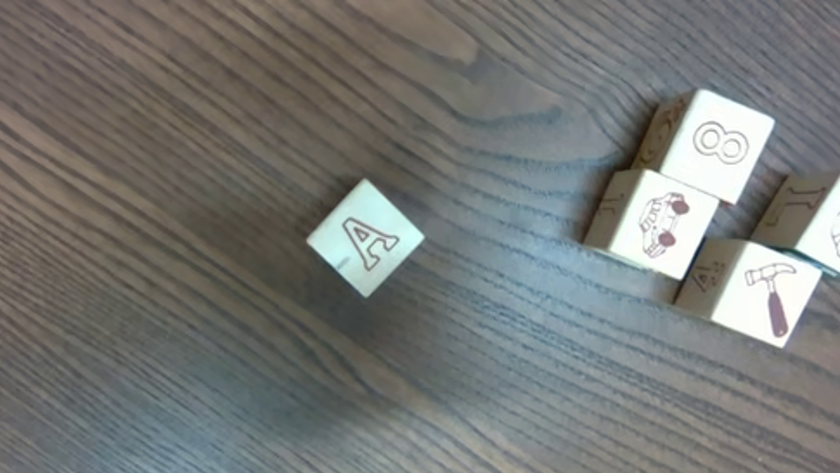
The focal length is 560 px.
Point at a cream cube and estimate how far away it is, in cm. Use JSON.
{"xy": [364, 239], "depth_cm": 19.3}
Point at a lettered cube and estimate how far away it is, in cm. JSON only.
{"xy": [653, 217], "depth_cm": 19.2}
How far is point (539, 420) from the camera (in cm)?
23.8
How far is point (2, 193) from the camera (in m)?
0.219
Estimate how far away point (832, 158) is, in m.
0.218
